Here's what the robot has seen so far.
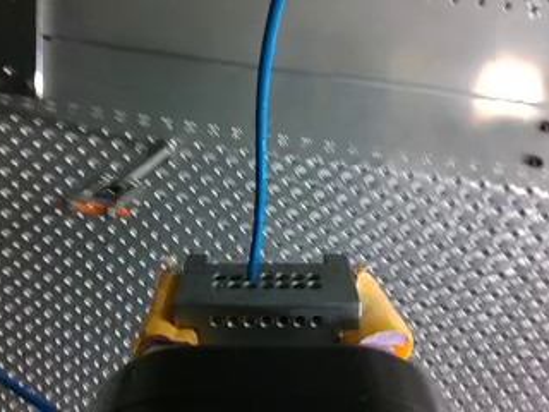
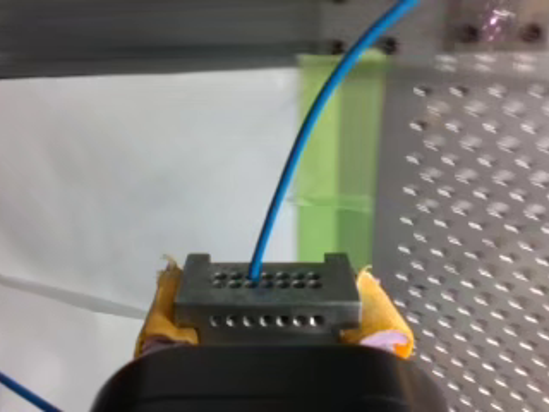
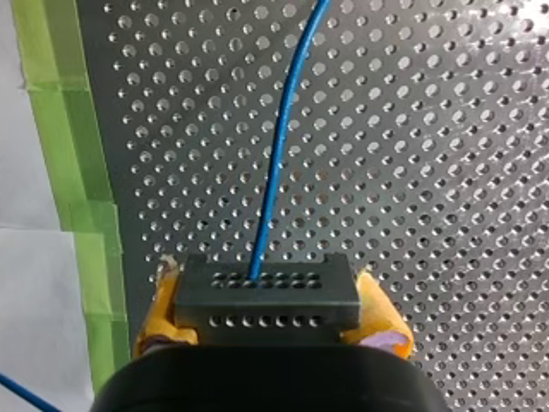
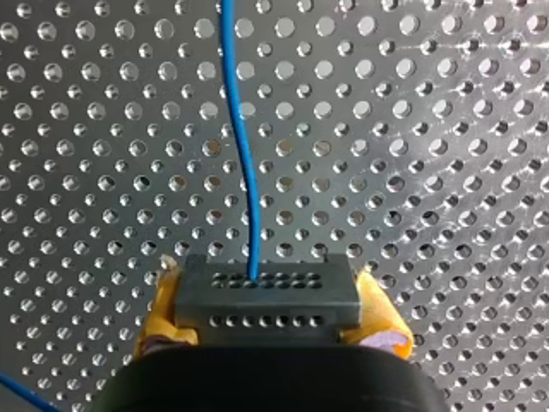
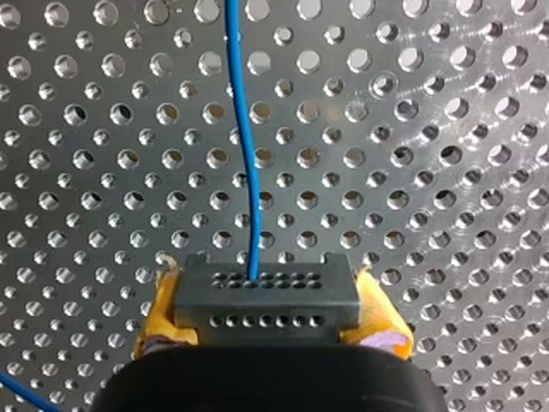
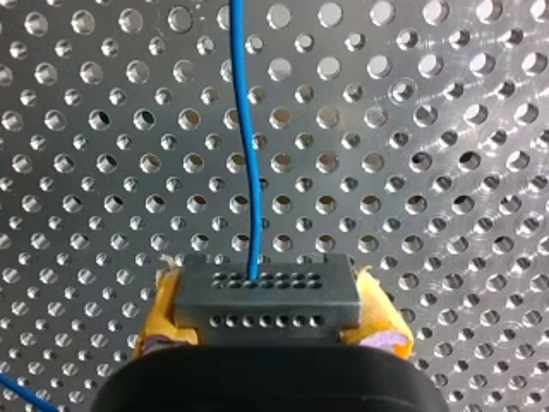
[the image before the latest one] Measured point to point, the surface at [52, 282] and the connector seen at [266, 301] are 18 cm apart.
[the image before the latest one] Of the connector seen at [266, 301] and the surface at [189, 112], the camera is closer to the connector seen at [266, 301].
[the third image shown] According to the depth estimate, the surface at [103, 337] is 48 cm from the camera.
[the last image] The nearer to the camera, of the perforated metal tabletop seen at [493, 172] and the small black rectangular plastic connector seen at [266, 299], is the small black rectangular plastic connector.
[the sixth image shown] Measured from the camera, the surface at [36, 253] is 26 cm away.
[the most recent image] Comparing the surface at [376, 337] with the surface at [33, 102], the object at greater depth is the surface at [33, 102].
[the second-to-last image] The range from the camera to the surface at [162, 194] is 24 cm.
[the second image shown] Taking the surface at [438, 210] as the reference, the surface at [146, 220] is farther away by 7 cm.
